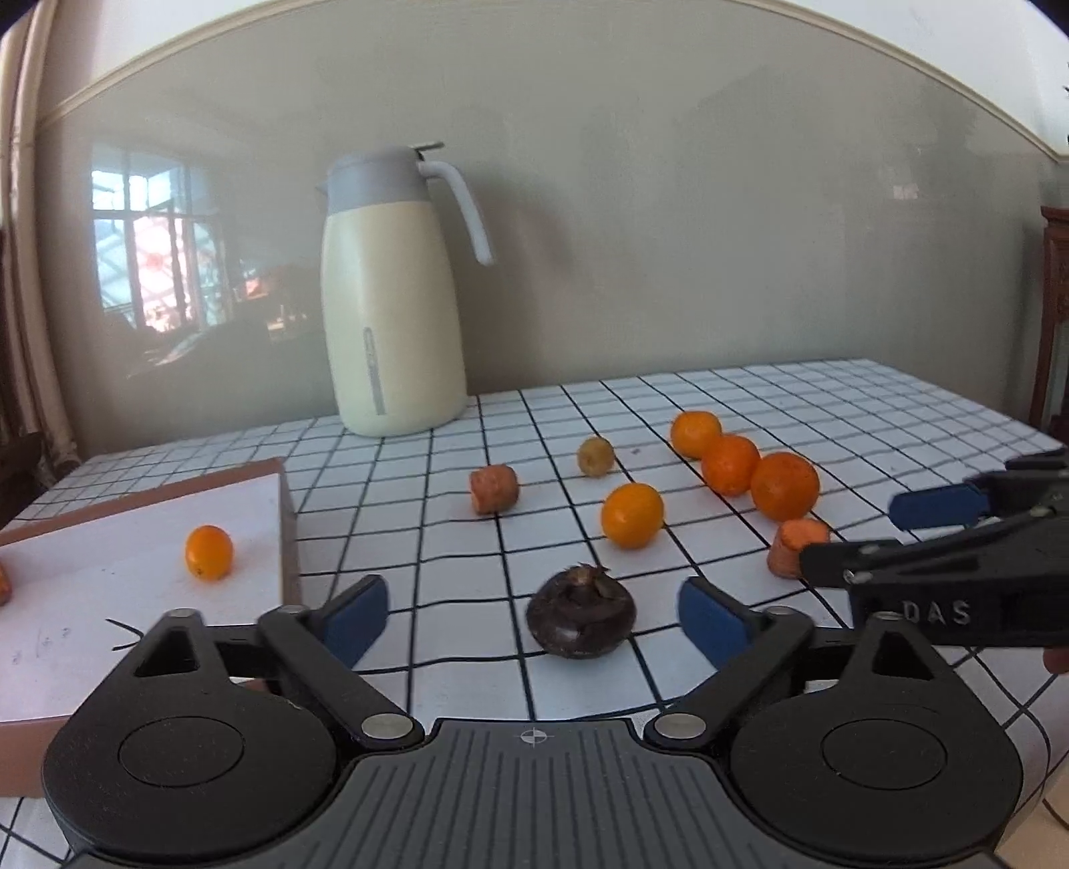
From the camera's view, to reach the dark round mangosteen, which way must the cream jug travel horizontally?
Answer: right
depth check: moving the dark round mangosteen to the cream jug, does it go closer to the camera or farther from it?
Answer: farther
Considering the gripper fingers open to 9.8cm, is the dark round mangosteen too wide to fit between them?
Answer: no
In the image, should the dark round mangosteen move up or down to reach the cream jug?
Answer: up
